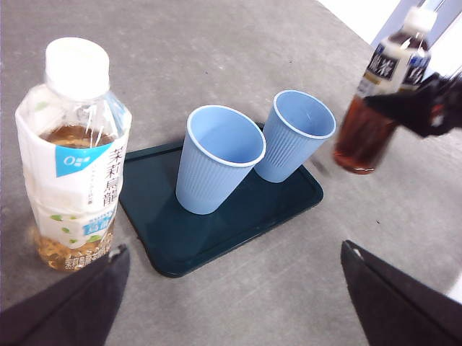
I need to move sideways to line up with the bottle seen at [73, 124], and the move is 93 millimeters to the left.
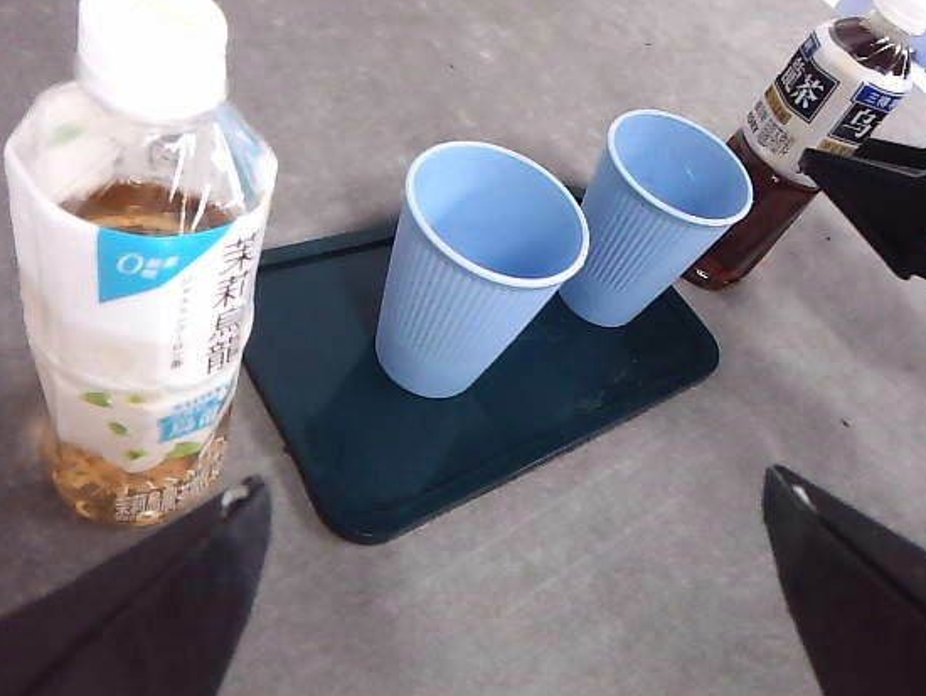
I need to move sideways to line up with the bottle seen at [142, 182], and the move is 92 millimeters to the left.
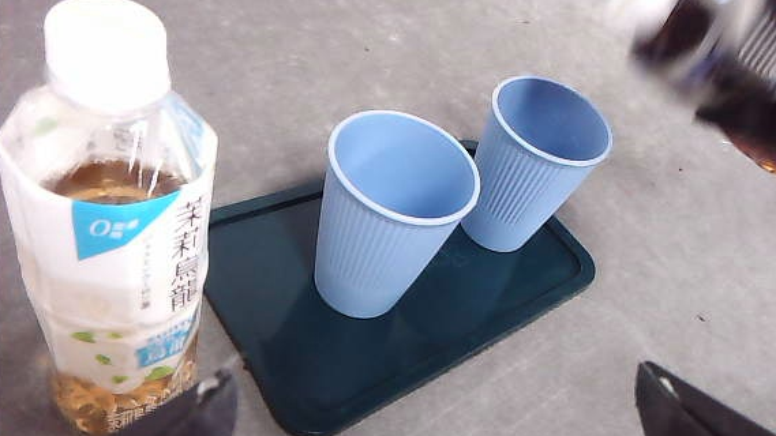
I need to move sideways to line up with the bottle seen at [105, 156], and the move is 100 millimeters to the left.
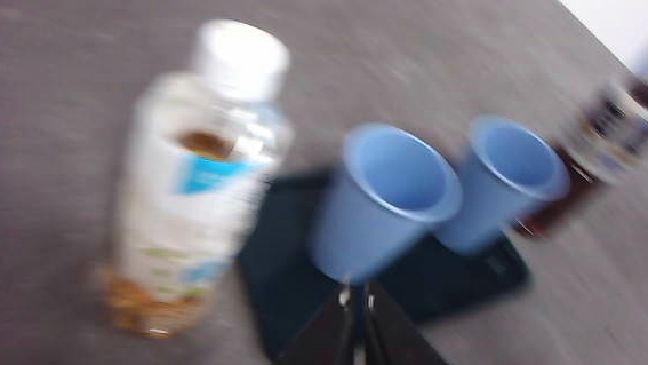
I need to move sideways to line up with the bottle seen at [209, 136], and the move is 65 millimeters to the left.
